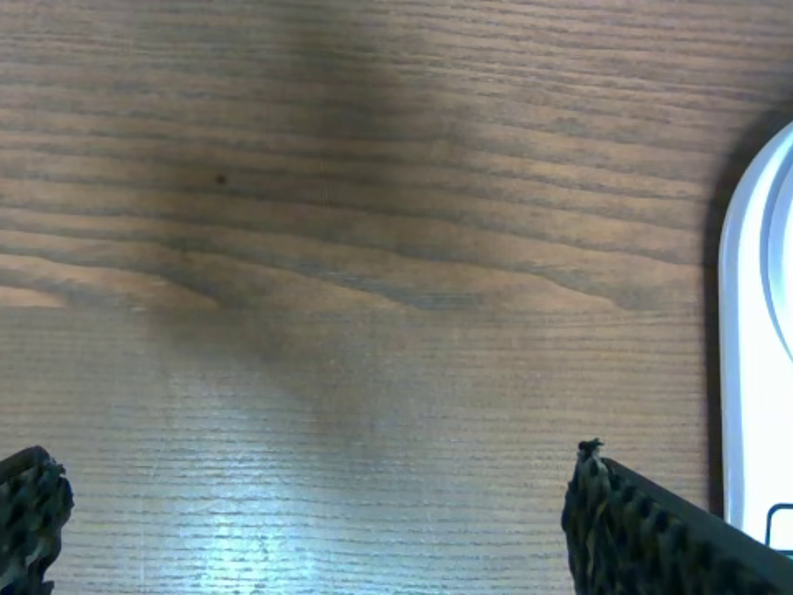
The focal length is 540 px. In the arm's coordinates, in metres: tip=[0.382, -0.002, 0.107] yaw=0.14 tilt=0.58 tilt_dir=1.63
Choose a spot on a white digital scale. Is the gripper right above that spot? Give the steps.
White digital scale: pixel (783, 250)
Where the gripper would land: (303, 419)
Gap right in the image ≈ 0.173 m
Gap up in the image ≈ 0.064 m
Image right, in the arm's axes = (cos(yaw), sin(yaw)) = (cos(0.14), sin(0.14)) = (0.990, 0.140)
Image up, in the arm's axes = (-sin(yaw), cos(yaw)) = (-0.140, 0.990)
Move = gap right × image right + gap up × image up = 0.173 × (0.990, 0.140) + 0.064 × (-0.140, 0.990) = (0.162, 0.088) m
Target = tip + move = (0.382, -0.002) + (0.162, 0.088) = (0.544, 0.086) m
Length of the move = √(0.162² + 0.088²) = 0.184 m
Lined up (within 0.02 m)? 0.184 ≥ 0.02, so no
